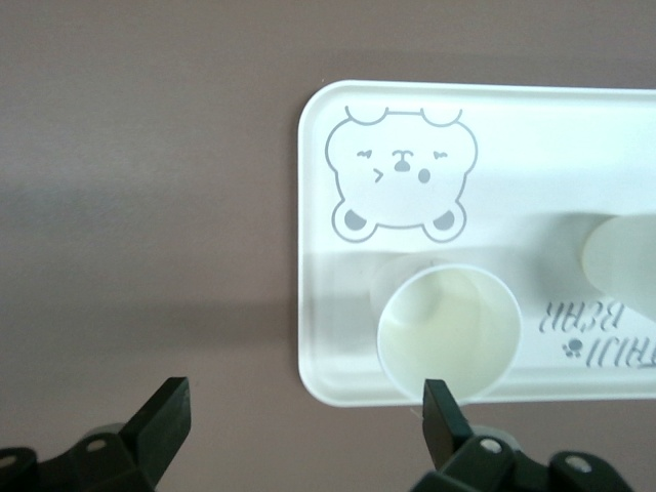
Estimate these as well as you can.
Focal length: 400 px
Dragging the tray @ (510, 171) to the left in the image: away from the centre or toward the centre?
Toward the centre.

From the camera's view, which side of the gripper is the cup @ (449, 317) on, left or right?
Right.

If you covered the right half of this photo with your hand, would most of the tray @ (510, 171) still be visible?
No.

